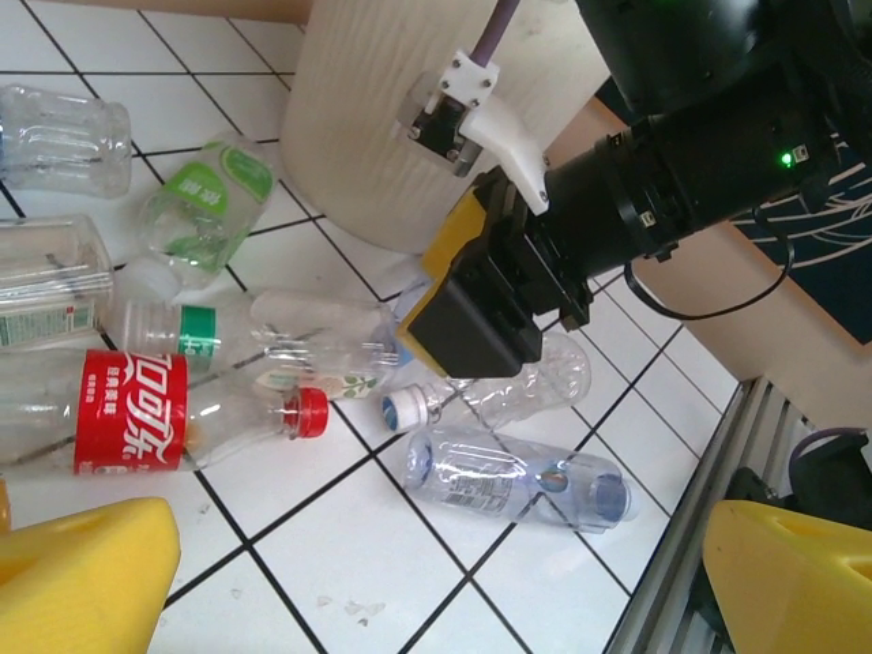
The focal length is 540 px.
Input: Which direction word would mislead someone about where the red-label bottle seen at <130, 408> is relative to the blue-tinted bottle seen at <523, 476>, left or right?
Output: right
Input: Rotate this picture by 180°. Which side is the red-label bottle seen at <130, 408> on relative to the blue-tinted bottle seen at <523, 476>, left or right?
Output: right
